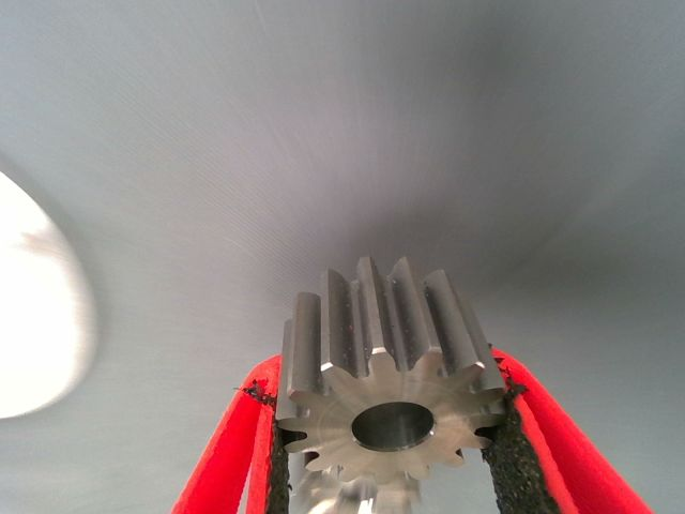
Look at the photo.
When the point at x=213, y=379 and the point at x=437, y=458 are compared by camera distance, the farther is the point at x=213, y=379.
From the camera, the point at x=9, y=342 is more distant than the point at x=445, y=312 by 74 mm.
Seen from the camera, the point at x=35, y=33 lies at a depth of 110 mm.
The range from the camera to the point at x=656, y=74 is 130 mm.
Straight-line distance, the point at x=35, y=33 to the point at x=437, y=458: 145 mm.
